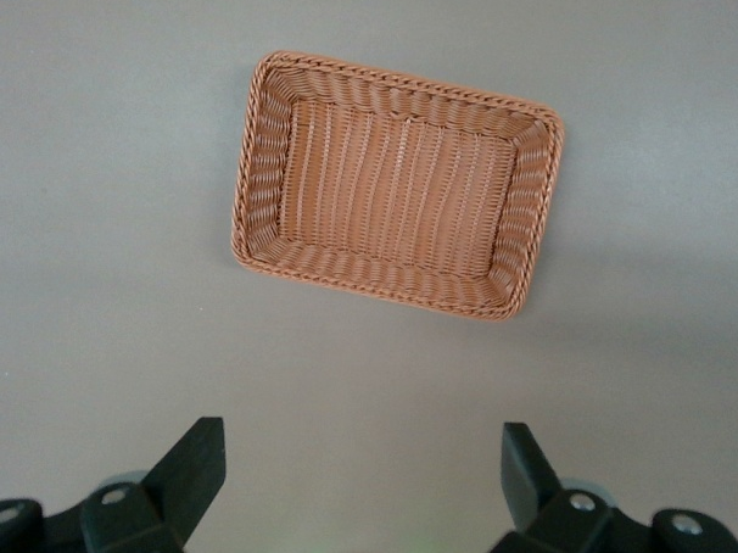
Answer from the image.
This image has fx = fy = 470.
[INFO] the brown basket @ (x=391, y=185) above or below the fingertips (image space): above
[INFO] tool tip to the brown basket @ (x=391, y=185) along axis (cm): 42.8
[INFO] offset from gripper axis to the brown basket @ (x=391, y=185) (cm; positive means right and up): [0.7, 12.8]
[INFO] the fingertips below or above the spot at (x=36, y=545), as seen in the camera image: above
